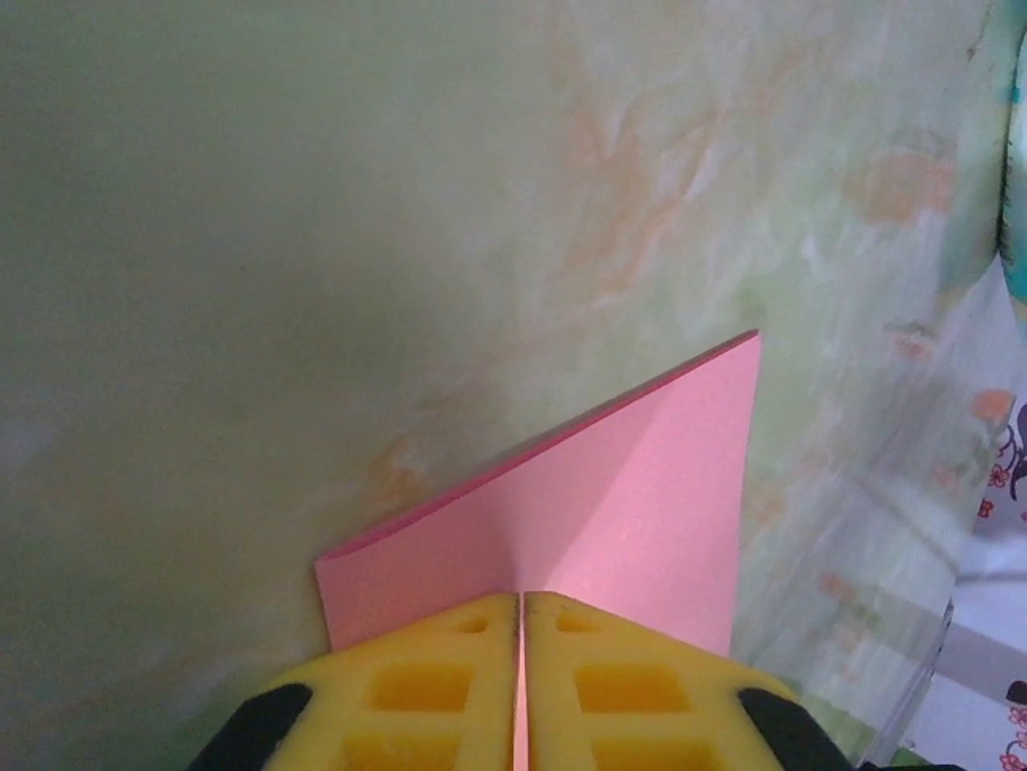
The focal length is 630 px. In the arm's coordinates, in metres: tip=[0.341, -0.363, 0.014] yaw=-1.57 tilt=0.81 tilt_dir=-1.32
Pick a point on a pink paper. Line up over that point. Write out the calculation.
Pink paper: at (615, 514)
Where the gripper would land: (520, 582)
Offset right in the image: about 0.022 m
Offset up in the image: about 0.003 m
Image right, in the arm's axes = (cos(yaw), sin(yaw)) = (cos(-1.57), sin(-1.57)) = (0.001, -1.000)
Image up, in the arm's axes = (-sin(yaw), cos(yaw)) = (1.000, 0.001)
Move = offset right * image right + offset up * image up = 0.022 * (0.001, -1.000) + 0.003 * (1.000, 0.001) = (0.003, -0.022) m
Goal = tip + move = (0.341, -0.363) + (0.003, -0.022) = (0.344, -0.385) m
Distance to move = sqrt(0.003^2 + (-0.022)^2) = 0.022 m
Lined up to begin with (within 0.02 m)? 0.022 >= 0.02, so no
